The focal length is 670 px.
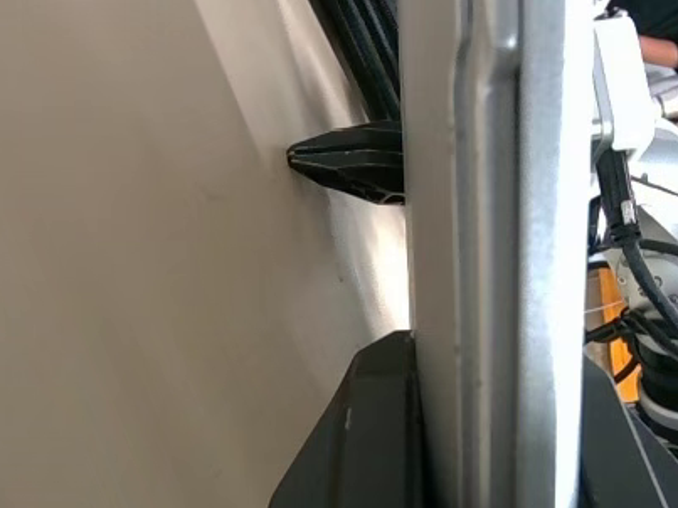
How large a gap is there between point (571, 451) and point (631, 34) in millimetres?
235

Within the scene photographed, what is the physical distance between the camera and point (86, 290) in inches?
4.76

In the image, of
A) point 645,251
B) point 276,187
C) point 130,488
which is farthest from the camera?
point 645,251

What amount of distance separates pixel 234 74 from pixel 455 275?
16.4 cm

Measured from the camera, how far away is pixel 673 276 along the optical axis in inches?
11.89

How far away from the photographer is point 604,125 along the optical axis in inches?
9.51

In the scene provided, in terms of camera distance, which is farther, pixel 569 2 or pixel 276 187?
pixel 276 187

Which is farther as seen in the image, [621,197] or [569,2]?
[621,197]

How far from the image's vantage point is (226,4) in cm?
21.6

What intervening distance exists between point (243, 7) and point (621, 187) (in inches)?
6.32

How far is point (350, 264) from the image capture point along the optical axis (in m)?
0.246

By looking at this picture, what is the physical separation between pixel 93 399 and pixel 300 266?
0.100 metres

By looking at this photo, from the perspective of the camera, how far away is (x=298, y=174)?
231 millimetres

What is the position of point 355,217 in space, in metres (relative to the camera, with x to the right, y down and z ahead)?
(0.007, -0.014, 0.264)

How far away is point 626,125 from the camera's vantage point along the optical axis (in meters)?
0.245

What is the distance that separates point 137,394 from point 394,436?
70mm

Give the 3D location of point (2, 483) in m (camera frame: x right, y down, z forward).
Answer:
(-0.048, 0.033, 0.097)

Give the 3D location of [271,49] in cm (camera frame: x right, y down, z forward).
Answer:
(-2.3, -7.3, 24.3)

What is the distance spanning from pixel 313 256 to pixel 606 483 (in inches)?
6.45

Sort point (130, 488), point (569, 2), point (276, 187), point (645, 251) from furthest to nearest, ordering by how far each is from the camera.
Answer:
point (645, 251)
point (276, 187)
point (130, 488)
point (569, 2)

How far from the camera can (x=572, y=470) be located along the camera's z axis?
0.058 metres

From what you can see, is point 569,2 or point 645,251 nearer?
point 569,2

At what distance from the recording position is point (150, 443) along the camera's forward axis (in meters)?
0.120
